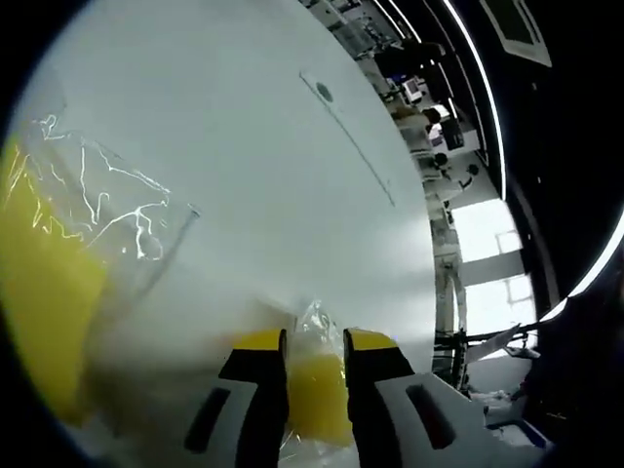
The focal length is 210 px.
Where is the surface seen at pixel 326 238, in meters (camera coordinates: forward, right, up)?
(0.187, 0.009, -0.004)

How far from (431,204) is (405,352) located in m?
3.77

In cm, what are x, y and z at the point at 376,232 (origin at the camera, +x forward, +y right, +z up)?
(28.2, 8.5, 0.2)

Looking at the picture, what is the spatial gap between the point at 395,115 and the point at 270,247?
2514 mm

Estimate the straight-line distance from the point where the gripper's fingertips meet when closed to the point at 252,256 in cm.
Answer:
5.2

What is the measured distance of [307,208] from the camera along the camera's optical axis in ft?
0.58

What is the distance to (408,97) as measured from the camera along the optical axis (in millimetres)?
2447

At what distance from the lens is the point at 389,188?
0.39m

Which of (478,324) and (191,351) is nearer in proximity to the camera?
(191,351)

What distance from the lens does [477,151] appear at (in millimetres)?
4845

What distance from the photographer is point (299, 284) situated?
0.489 ft

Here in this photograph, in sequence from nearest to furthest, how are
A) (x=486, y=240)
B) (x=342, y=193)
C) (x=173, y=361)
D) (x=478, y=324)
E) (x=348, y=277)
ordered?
(x=173, y=361), (x=348, y=277), (x=342, y=193), (x=478, y=324), (x=486, y=240)

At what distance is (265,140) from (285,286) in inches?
4.48

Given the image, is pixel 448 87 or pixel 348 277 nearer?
pixel 348 277

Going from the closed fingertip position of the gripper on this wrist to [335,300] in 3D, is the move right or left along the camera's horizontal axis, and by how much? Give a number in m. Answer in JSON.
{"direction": "right", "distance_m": 0.020}

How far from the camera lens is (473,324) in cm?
314.1

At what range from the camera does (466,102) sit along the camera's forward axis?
155.94 inches

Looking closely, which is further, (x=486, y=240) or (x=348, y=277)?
(x=486, y=240)

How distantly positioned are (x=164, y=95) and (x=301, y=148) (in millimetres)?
135

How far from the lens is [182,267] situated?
0.09 m

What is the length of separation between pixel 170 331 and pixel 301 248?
111mm

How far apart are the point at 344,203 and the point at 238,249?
0.469ft

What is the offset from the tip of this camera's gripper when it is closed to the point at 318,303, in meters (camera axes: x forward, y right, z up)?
(0.035, 0.004, -0.005)

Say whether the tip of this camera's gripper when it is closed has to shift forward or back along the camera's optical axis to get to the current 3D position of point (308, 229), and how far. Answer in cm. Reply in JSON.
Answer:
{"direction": "forward", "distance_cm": 4.6}

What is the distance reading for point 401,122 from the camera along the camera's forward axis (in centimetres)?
189.2

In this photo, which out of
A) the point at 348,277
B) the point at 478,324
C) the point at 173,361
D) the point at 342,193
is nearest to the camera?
the point at 173,361

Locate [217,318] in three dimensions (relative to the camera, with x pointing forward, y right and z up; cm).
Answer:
(9.6, -5.3, -4.5)
